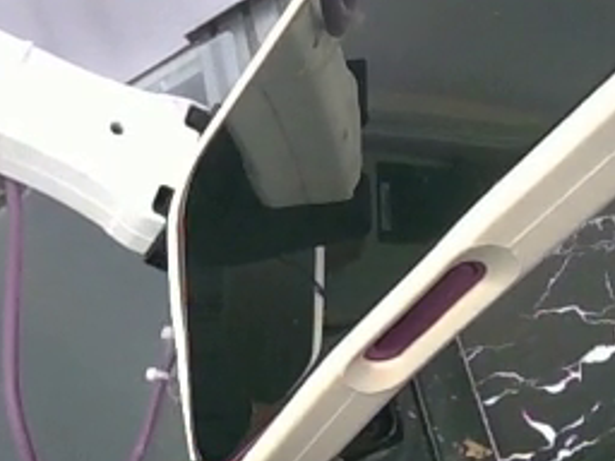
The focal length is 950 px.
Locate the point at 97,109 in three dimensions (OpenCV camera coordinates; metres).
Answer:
(-0.096, -0.054, 0.437)

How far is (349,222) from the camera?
117mm

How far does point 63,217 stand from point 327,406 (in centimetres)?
65.1

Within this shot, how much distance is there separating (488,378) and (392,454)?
0.064 meters

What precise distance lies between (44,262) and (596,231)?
1.351 feet

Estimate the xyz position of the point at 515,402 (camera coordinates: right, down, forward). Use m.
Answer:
(0.104, 0.086, 0.467)

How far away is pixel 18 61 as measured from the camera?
0.430 metres

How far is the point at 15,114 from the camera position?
0.424 meters

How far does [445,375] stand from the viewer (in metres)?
0.497

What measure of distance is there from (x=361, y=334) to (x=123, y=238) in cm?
36.5

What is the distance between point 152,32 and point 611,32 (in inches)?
27.72

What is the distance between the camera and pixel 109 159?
0.434m

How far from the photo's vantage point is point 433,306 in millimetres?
105

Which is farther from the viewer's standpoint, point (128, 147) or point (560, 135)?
point (128, 147)

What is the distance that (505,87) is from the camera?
0.330 ft

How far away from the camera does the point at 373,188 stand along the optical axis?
0.115 meters

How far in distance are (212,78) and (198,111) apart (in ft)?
0.940

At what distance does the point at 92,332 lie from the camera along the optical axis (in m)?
0.645

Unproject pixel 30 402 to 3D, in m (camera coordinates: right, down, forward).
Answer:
(-0.193, 0.119, 0.640)
